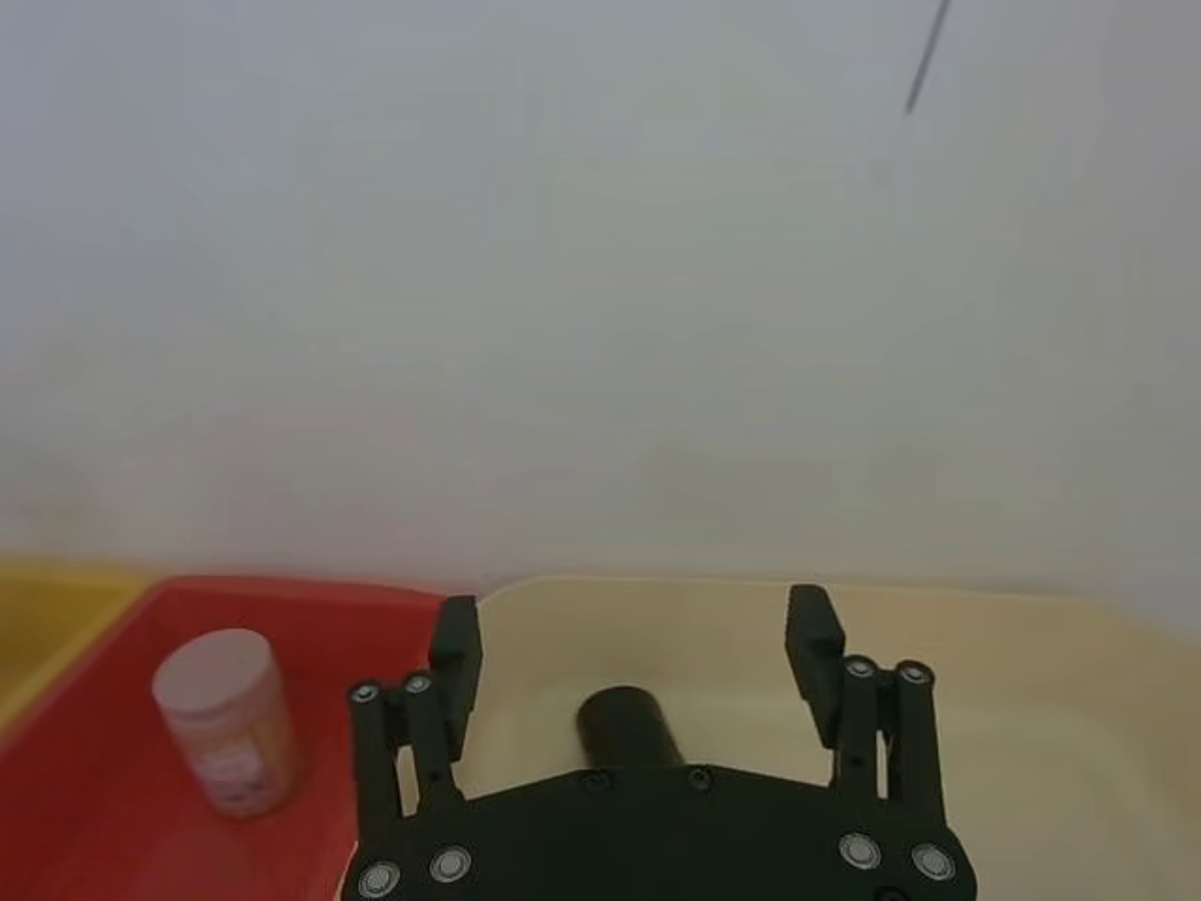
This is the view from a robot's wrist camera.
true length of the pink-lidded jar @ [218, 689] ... 9.2 cm
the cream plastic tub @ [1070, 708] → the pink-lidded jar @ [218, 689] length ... 43.2 cm
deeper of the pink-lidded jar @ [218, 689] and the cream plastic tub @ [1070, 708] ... the cream plastic tub
